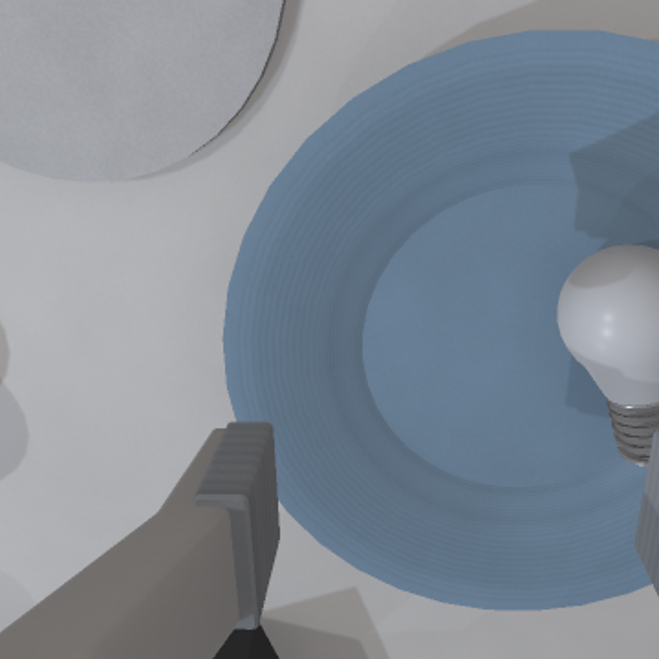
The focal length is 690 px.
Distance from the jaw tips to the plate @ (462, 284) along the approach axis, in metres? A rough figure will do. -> 0.07 m
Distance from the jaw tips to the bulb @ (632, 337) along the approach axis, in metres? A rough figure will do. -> 0.04 m
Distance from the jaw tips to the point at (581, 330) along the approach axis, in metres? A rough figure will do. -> 0.04 m
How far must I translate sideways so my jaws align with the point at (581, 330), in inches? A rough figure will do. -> Right: 1 in
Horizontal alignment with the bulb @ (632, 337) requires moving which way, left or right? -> Right
